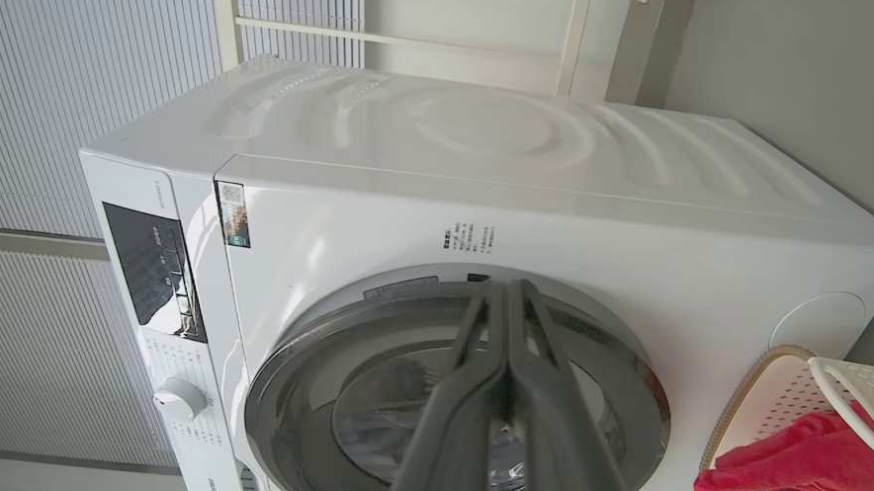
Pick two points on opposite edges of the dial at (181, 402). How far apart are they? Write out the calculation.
Actual size ≈ 5.8 cm
Edges: (163, 381), (194, 417)
Size in pixels = √((194 - 163)² + (417 - 381)²) = 48 px
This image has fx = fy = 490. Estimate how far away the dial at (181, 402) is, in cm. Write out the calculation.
Distance from the camera = focal length · actual size / size in pixels = 490 · 5.8 / 48 = 59.2 cm
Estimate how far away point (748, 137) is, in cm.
82.5
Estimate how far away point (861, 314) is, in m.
0.54
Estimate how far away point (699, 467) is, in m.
0.65
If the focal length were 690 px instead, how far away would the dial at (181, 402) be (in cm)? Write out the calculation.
Distance from the camera = focal length · actual size / size in pixels = 690 · 5.8 / 48 = 83.4 cm
